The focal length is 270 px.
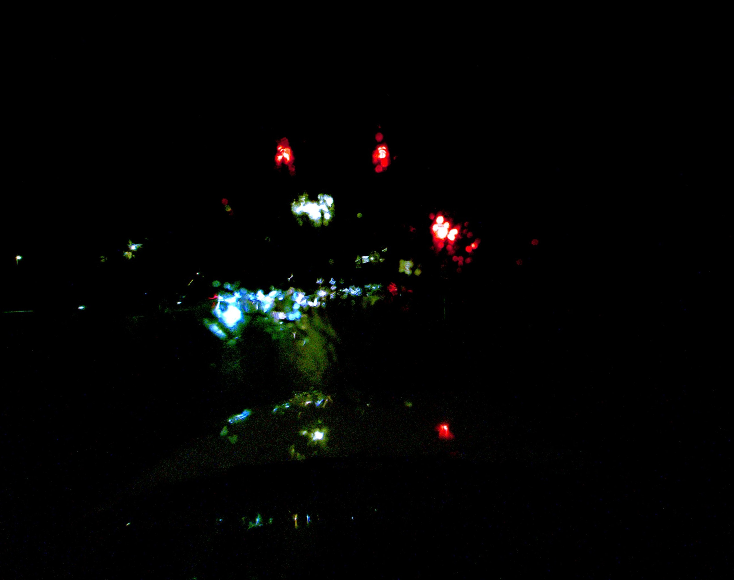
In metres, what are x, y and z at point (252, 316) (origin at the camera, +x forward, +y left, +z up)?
(18.92, 8.23, -1.88)

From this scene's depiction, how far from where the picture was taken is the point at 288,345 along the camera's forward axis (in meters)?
7.58

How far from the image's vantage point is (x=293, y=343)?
7.79 meters

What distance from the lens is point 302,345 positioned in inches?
298

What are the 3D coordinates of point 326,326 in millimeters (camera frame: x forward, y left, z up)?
(11377, 1875, -1545)

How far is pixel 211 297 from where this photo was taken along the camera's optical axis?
3566 cm

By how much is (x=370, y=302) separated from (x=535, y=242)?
6580 cm

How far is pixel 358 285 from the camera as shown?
70.8 m

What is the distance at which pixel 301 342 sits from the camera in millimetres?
8032

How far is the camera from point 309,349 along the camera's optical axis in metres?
7.20

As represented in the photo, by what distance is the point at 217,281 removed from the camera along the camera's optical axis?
31.9m

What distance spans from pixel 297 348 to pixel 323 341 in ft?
3.01

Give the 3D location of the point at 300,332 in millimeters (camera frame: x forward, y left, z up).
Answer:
(9911, 2607, -1555)

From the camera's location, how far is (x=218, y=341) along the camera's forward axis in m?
8.28
